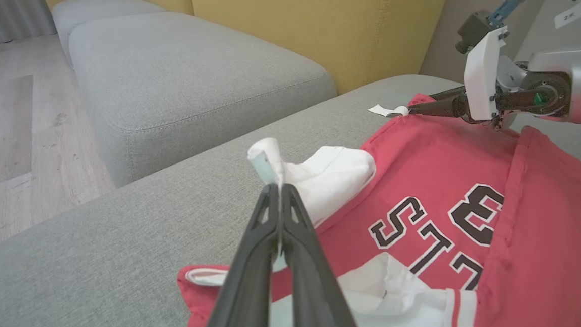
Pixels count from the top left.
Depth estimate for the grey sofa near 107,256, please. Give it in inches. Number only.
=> 7.1
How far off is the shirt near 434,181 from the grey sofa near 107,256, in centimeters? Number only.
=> 30.3
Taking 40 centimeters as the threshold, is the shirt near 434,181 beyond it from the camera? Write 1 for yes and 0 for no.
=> 0
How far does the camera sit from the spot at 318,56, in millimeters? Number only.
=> 731
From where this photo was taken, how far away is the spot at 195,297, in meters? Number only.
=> 0.153
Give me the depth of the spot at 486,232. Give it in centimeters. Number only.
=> 20.9
